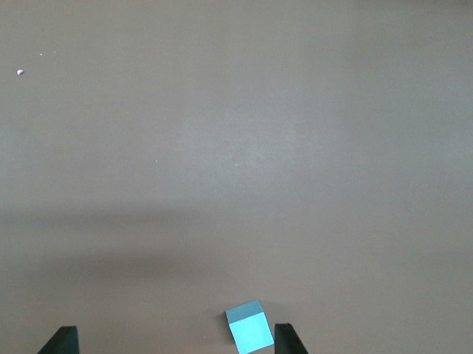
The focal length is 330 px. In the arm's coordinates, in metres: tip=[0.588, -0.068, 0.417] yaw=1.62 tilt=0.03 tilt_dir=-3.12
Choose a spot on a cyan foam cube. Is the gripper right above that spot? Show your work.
Cyan foam cube: pixel (248, 322)
Where the gripper would land: (191, 222)
Error right in the picture ≈ 0.091 m
Error up in the picture ≈ -0.161 m
Picture right, in the arm's axes = (cos(yaw), sin(yaw)) = (cos(1.62), sin(1.62)) = (-0.049, 0.999)
Picture up, in the arm's axes = (-sin(yaw), cos(yaw)) = (-0.999, -0.049)
Move = error right × picture right + error up × picture up = 0.091 × (-0.049, 0.999) + (-0.161) × (-0.999, -0.049) = (0.156, 0.099) m
New position = tip + move = (0.588, -0.068) + (0.156, 0.099) = (0.744, 0.031) m
Length of the move = √(0.156² + 0.099²) = 0.185 m
Lined up (within 0.02 m)? 0.185 ≥ 0.02, so no
